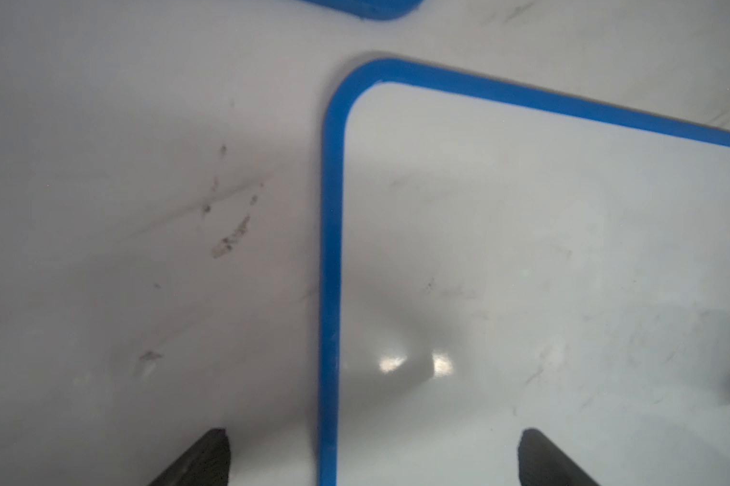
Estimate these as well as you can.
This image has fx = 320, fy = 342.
Compute the x-y correction (gripper frame, no approach) needed to point the gripper at the blue-framed whiteboard @ (417, 82). Right 12 mm and up 90 mm.
How far must the jaws travel forward to reach the level of the blue-framed whiteboard @ (417, 82)? Around 45 mm.
